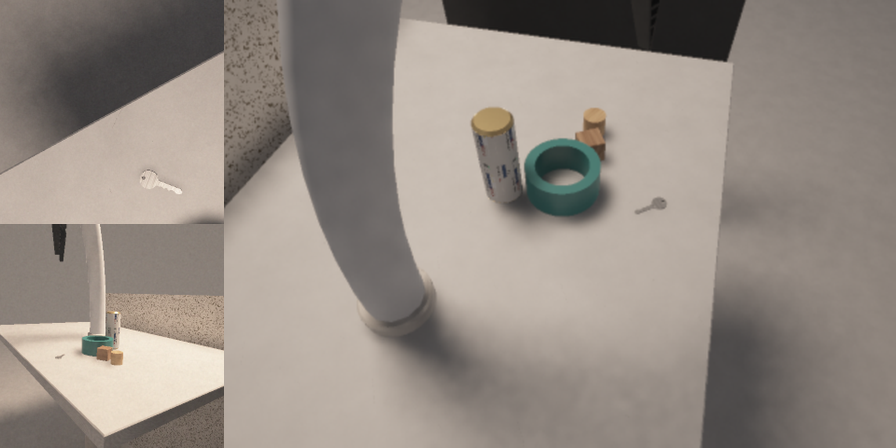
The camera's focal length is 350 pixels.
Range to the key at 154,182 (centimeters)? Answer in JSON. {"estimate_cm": 38.6}
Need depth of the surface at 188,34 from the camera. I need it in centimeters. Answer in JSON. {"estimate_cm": 114.8}
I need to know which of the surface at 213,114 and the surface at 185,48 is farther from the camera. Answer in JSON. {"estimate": "surface at 185,48"}
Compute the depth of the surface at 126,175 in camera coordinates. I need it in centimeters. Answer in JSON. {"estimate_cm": 39.6}
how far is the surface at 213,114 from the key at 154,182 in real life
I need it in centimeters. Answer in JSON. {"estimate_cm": 10.0}
